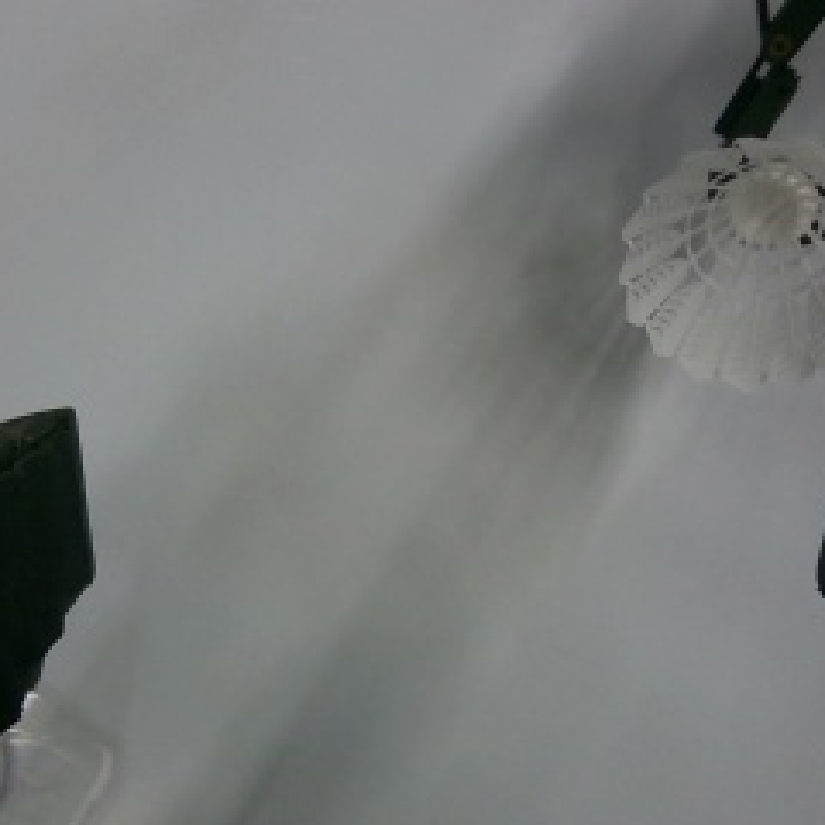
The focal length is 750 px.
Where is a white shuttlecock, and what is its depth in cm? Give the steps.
Position in the image: (761, 269)
Opposite edges: (740, 143), (779, 377)
Size in the image = sqrt((779 - 740)**2 + (377 - 143)**2) = 237 px
True size ~ 6.1 cm
Depth = focal length * true size / size in the image = 750 * 6.1 / 237 = 19.3 cm
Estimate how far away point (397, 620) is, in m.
0.23
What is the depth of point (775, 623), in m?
0.24
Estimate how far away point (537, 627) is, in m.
0.24
